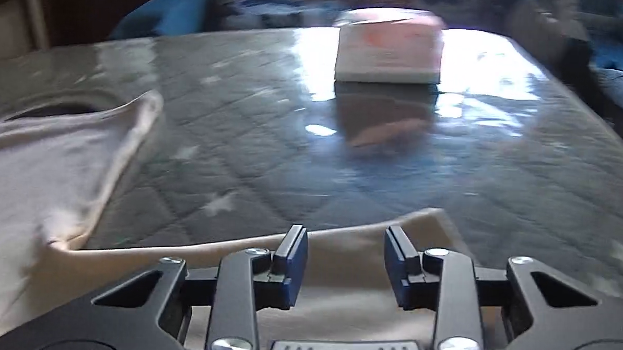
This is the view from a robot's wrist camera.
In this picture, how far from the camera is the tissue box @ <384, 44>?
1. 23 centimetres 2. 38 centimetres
2.
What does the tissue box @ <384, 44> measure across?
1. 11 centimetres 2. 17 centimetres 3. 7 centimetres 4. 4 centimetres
1.
